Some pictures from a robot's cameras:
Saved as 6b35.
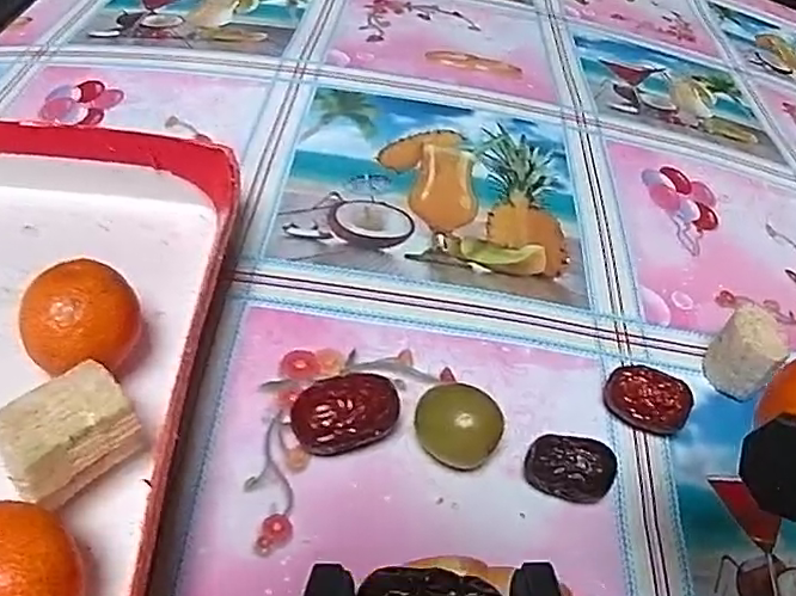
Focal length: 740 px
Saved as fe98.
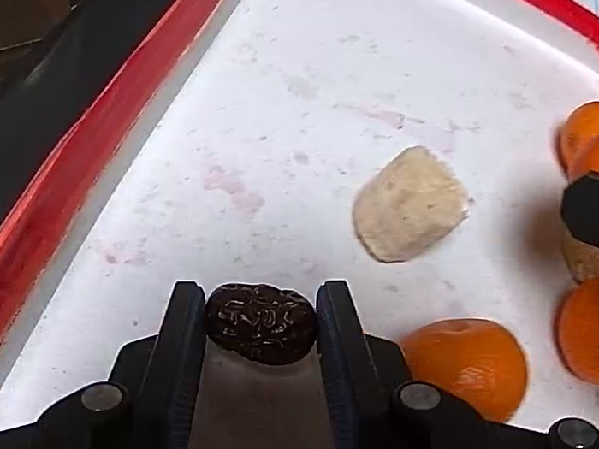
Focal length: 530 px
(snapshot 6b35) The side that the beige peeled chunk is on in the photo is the left.
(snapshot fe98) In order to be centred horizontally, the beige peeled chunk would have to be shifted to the left.
